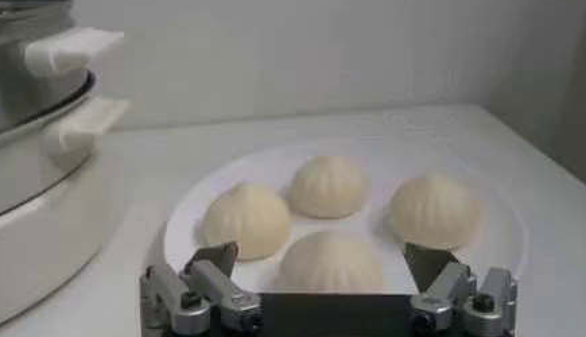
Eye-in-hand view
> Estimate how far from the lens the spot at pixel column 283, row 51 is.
66.7 cm.
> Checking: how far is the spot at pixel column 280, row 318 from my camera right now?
15.4 cm.
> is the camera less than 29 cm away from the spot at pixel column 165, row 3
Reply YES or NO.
NO.
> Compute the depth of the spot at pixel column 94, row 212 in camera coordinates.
40.4 cm.
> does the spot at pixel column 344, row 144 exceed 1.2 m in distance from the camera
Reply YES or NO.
NO.
